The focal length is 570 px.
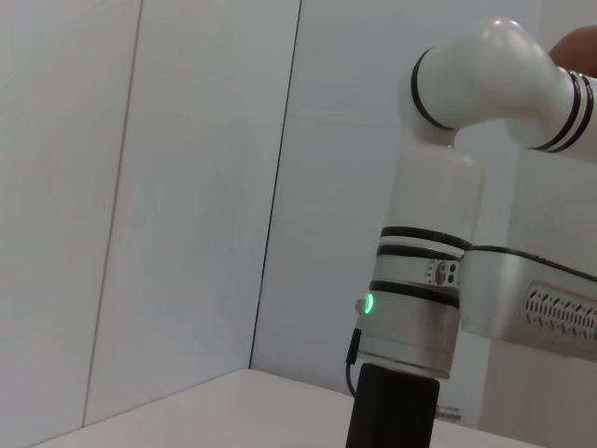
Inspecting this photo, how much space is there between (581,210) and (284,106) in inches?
45.38

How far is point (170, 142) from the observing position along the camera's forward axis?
69.1 cm

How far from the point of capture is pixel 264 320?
0.97 metres

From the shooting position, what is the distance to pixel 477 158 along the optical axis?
88.3 cm

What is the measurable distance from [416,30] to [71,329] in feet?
2.20

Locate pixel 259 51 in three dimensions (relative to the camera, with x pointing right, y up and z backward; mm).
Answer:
(-49, 263, -857)

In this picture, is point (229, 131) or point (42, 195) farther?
point (229, 131)

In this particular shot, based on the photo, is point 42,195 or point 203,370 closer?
point 42,195

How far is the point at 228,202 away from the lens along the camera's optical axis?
0.83 metres

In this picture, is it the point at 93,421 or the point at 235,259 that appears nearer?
the point at 93,421

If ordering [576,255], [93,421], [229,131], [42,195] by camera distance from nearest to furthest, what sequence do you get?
1. [42,195]
2. [93,421]
3. [229,131]
4. [576,255]

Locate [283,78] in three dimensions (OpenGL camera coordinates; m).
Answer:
(-0.015, 0.242, -0.934)

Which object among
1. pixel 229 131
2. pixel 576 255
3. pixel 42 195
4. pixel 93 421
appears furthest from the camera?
pixel 576 255

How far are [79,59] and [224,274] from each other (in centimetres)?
39.8

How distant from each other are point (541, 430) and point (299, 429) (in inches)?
41.24

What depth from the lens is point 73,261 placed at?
0.58m

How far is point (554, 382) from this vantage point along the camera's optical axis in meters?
1.50

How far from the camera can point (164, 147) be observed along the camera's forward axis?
0.68 metres

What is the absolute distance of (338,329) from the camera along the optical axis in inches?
36.64

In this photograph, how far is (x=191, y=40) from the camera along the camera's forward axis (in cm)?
70.3

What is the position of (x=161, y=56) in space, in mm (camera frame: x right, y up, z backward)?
(-149, 195, -656)

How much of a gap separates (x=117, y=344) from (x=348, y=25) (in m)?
0.61

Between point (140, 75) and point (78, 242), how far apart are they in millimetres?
195
